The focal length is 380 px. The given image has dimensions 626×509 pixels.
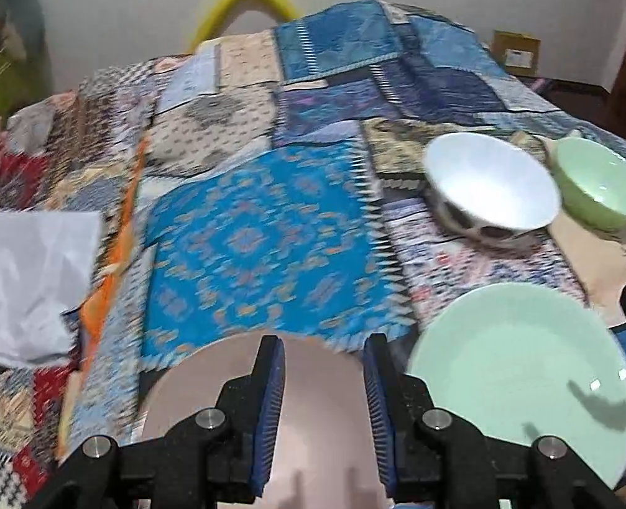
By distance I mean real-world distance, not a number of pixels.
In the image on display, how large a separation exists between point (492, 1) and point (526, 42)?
0.323m

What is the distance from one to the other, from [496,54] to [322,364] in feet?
5.294

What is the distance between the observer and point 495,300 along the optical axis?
0.273 m

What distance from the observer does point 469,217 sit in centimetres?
30.5

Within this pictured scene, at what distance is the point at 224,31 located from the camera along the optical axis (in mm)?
1366

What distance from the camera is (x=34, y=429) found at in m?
0.355

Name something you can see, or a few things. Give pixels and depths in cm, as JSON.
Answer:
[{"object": "patchwork cloth", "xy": [253, 247], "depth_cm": 35.3}, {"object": "white folded sheet", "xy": [4, 278], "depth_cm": 49.9}, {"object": "pink plate", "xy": [321, 477], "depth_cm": 20.3}]

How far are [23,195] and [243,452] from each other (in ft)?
2.914

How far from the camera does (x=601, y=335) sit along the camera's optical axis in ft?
0.797

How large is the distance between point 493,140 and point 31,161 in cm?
94.5

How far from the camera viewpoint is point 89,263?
1.721 feet

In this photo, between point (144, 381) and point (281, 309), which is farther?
point (281, 309)

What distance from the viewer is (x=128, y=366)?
0.920ft

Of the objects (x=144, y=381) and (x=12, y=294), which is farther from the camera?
(x=12, y=294)

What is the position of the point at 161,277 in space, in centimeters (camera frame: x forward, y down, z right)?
(32.8, 2.1, -13.7)

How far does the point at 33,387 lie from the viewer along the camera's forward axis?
0.377 metres

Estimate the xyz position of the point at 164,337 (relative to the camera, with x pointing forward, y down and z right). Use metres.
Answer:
(0.290, 0.067, -0.121)

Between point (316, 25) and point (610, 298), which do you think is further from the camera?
point (316, 25)
